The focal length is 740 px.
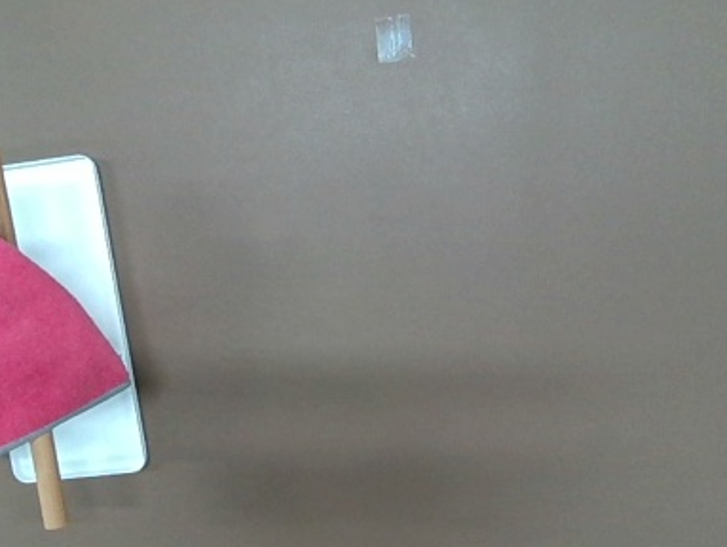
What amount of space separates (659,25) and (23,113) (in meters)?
0.450

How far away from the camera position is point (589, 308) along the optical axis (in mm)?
536

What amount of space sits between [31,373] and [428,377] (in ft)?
0.894

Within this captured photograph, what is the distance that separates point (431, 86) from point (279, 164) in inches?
4.69

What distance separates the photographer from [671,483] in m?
0.547

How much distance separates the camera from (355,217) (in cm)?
53.3

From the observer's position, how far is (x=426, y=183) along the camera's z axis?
20.87 inches

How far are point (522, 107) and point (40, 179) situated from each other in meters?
0.348

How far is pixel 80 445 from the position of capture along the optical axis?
54.5 centimetres

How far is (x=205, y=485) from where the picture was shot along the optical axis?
553mm

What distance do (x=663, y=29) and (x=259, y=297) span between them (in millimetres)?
335

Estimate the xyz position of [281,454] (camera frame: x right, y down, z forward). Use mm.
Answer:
(-62, 138, 550)

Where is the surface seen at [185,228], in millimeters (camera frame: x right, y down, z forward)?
(-131, -32, 536)

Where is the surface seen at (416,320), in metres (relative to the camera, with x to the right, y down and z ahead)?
(0.038, 0.035, 0.539)

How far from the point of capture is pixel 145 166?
0.532 meters

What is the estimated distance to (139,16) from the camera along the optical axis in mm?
523

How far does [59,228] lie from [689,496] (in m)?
0.508

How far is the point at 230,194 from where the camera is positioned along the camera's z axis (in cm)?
53.3

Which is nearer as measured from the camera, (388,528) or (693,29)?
(693,29)
